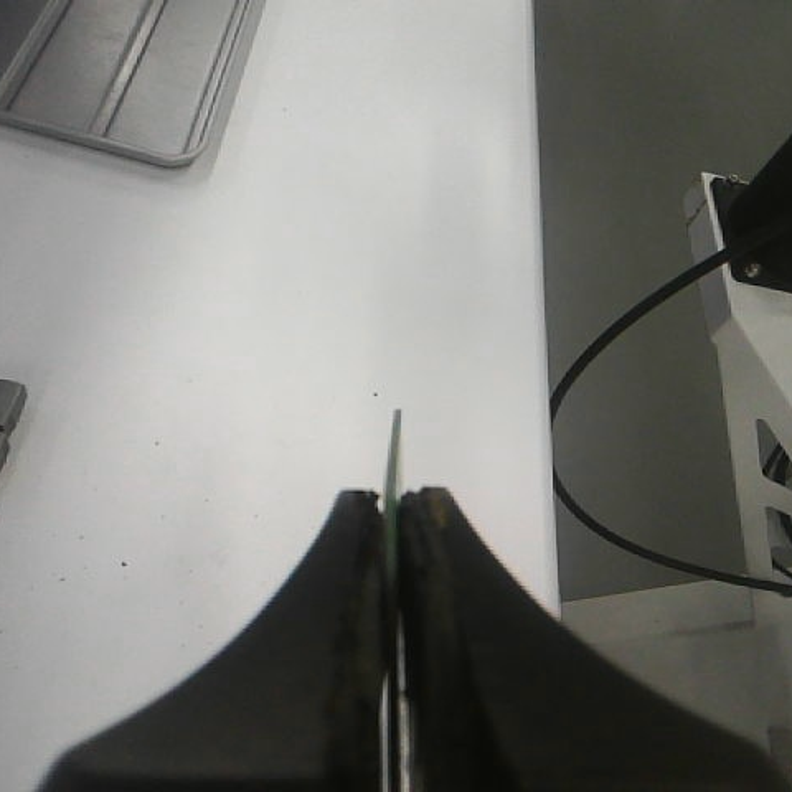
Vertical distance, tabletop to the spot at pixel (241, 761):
22.7cm
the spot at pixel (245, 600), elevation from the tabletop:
0.0cm
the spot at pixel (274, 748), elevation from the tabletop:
22.6cm
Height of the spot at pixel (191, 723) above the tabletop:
22.1cm
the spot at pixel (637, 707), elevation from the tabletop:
22.7cm
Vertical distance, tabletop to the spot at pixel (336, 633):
20.8cm
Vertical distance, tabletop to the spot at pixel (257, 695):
21.8cm
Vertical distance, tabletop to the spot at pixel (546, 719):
22.7cm
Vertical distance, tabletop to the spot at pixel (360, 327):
0.0cm
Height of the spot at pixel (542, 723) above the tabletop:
22.7cm
